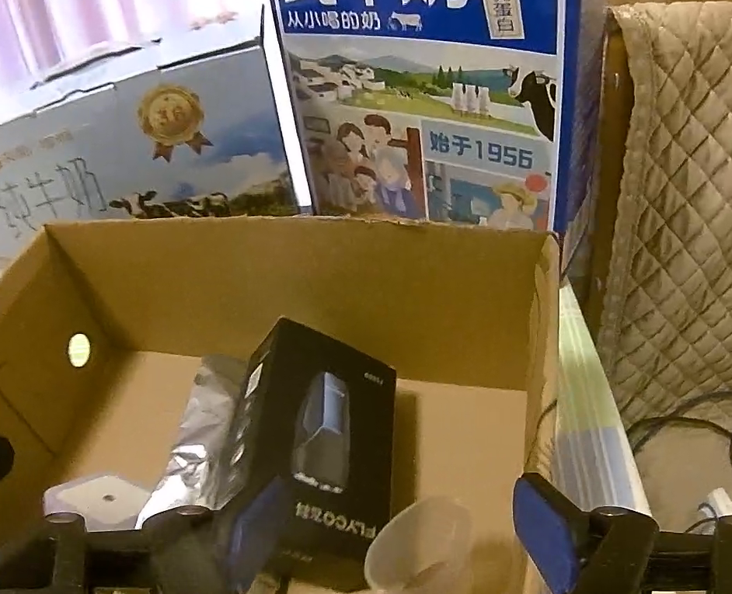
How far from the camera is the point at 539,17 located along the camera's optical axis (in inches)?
11.89

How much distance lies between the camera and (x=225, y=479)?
27.7 centimetres

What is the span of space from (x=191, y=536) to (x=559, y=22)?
1.058ft

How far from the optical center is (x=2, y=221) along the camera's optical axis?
0.400 metres

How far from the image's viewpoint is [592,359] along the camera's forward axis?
0.381 metres

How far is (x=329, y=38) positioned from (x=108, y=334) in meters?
0.281

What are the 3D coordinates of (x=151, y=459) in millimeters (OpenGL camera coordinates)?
(-147, -108, -366)

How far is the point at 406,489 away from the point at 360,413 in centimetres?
5.8

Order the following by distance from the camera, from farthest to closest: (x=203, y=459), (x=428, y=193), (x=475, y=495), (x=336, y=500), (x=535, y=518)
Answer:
(x=428, y=193) → (x=475, y=495) → (x=203, y=459) → (x=336, y=500) → (x=535, y=518)

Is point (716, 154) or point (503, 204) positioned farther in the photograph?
point (716, 154)

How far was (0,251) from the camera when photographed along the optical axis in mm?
418

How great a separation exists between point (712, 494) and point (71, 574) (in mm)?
680

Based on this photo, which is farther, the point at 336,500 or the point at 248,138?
the point at 248,138

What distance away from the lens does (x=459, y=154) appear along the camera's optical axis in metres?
0.399

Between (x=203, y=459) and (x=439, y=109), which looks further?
(x=439, y=109)

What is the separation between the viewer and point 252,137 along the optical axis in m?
0.399

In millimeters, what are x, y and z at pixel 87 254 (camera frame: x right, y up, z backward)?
(-194, 33, -373)

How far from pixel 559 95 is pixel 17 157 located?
37.8 centimetres

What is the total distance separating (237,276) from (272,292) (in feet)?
0.079

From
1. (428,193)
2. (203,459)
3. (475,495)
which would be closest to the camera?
(203,459)

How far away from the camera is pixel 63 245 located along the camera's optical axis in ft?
1.222

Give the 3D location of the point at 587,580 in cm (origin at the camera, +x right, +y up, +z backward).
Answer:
(3.0, -3.8, -6.7)

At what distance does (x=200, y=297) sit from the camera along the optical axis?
0.374 m
